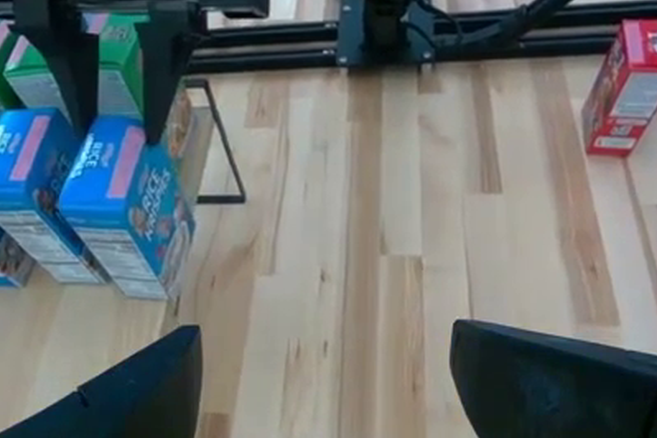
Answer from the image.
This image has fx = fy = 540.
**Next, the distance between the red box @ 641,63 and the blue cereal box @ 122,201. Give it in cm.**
49.0 cm.

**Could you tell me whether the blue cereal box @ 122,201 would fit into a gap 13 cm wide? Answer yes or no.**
Yes.

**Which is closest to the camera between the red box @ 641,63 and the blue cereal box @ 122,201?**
The blue cereal box.

